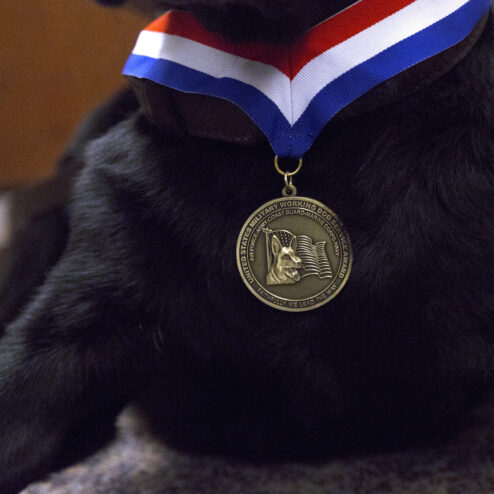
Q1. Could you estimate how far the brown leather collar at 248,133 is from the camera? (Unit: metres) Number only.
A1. 0.541

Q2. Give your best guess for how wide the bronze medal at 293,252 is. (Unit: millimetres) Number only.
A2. 49

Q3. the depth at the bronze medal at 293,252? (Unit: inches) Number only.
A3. 20.8

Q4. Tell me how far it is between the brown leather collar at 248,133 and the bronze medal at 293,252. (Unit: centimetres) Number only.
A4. 5.7

